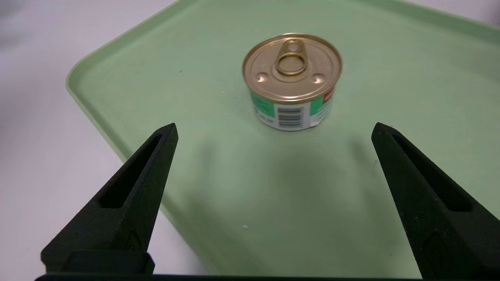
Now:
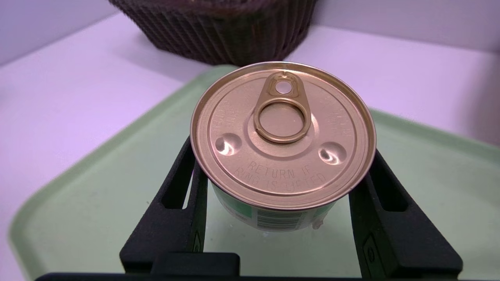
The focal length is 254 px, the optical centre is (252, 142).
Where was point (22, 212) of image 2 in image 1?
[74, 72]
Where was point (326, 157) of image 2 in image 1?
moved
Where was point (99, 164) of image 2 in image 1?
[136, 42]
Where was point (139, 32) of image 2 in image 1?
out of view
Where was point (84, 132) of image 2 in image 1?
[121, 19]
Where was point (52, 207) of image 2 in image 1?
[98, 72]
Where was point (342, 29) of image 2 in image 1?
out of view
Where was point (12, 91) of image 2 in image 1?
out of view
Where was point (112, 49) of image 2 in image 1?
out of view
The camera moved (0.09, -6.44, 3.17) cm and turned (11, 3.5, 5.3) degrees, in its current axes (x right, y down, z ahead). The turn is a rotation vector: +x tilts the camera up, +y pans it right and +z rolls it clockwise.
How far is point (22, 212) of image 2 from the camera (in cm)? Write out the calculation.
In image 1: (74, 72)
Lens distortion: small
Corrected for the turn = (74, 72) rotated by (-11, -3.5, -5.3) degrees = (52, 138)
Parallax in y = 138 − 212 = -74 px
Pixels from centre = 138 − 142 = -4 px
Depth = (focal length × move down − pixels from centre × move ahead) ÷ parallax = (254 × (-6.44) − (-4) × 3.17) ÷ (-74) = (-1635.76 − (-12.68)) ÷ (-74) = -1623.08 ÷ (-74) = 21.9 cm
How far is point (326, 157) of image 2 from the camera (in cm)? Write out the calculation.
In image 1: it moved, so can't triangulate
Depth ≈ 9.2 cm
